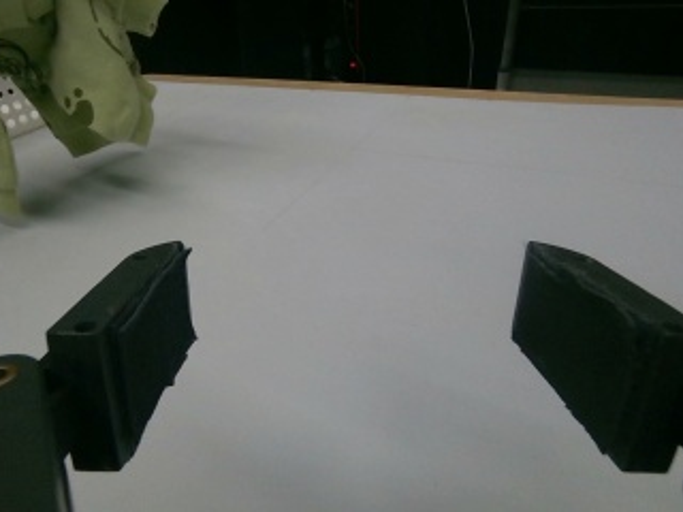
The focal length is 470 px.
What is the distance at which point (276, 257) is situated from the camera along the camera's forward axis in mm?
264

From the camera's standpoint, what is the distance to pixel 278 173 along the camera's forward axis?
35.6cm

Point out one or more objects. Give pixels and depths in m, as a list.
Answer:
- table [48, 282]: 0.256 m

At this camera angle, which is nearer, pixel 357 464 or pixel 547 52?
pixel 357 464

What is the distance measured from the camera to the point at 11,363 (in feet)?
0.206

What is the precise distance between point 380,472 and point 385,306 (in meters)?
0.084

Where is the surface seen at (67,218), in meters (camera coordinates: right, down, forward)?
(-0.194, -0.026, 0.316)

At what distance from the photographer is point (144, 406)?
7.5 centimetres

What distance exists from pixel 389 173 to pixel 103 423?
300 millimetres

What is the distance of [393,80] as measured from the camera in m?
1.944

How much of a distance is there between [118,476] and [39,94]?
272 mm

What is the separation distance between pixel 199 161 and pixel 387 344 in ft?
0.849

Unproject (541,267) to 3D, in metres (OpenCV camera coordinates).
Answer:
(0.039, 0.002, 0.094)

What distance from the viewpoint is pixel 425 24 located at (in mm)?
1712

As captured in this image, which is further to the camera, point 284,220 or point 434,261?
point 284,220

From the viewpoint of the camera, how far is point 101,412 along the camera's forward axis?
0.065m

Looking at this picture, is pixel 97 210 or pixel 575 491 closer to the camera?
pixel 575 491

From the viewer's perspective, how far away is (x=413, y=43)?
1793 mm
